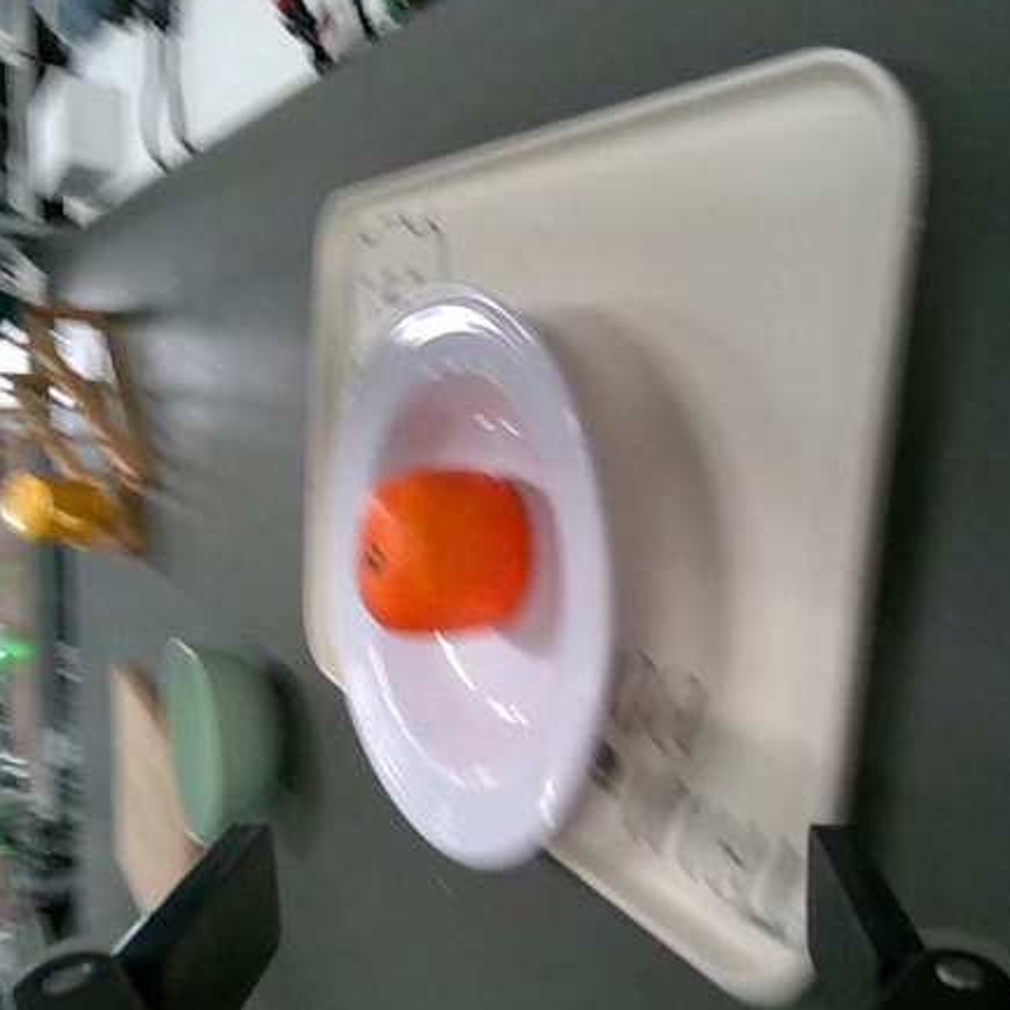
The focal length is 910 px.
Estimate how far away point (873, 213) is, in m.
0.235
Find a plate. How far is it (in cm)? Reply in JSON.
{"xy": [496, 768], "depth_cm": 35.9}
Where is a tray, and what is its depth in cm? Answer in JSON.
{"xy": [789, 368], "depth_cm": 25.9}
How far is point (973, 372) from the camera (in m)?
0.217
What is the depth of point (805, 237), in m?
0.253
